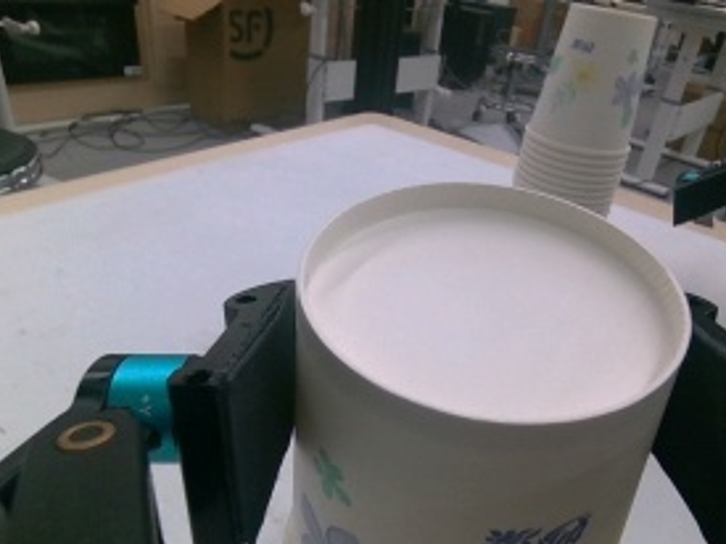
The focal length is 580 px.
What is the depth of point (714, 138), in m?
3.121
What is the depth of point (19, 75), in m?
2.167
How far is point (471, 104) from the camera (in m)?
3.399
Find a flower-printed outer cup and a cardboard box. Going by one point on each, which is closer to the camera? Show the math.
Flower-printed outer cup: at (584, 112), depth ≈ 35.5 cm
Cardboard box: at (246, 33), depth ≈ 232.8 cm
Depths: 35.5 < 232.8
Closer: flower-printed outer cup
